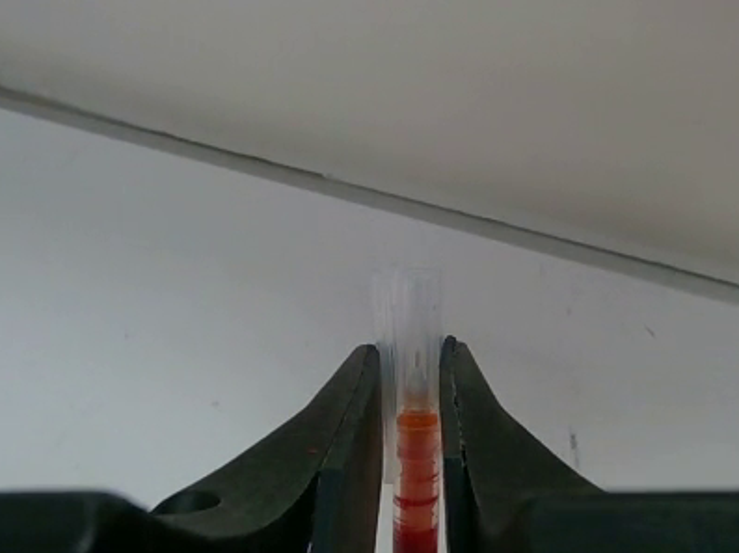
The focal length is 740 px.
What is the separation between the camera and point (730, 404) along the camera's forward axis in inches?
14.00

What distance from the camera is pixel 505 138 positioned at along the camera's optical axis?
428 mm

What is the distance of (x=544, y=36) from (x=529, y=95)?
0.126ft

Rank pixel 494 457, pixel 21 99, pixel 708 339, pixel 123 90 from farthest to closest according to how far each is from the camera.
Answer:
pixel 21 99 → pixel 123 90 → pixel 708 339 → pixel 494 457

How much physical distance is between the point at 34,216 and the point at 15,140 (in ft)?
0.317

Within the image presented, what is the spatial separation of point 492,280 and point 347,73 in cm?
15.4

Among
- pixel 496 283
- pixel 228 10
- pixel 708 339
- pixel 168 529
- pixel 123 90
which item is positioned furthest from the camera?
pixel 123 90

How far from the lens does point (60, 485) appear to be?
0.369 metres

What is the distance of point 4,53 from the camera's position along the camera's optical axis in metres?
0.606

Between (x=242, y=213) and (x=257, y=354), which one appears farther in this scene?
(x=242, y=213)

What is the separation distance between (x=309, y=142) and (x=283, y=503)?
455 millimetres

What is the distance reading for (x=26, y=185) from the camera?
529mm

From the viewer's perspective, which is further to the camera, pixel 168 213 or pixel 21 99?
pixel 21 99

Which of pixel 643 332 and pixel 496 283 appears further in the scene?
pixel 496 283

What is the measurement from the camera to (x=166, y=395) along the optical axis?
397 millimetres

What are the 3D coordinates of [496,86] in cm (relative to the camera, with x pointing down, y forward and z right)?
(-10.6, 40.5, 7.1)

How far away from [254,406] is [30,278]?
18.0cm

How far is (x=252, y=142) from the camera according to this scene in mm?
540

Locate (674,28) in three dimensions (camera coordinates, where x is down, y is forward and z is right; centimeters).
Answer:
(-11.7, 33.2, 14.4)

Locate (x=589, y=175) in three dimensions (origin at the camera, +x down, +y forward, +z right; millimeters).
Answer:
(-58, 417, 128)

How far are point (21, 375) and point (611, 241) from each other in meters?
0.347

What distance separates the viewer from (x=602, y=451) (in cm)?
34.8

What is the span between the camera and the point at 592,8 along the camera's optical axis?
13.59 inches
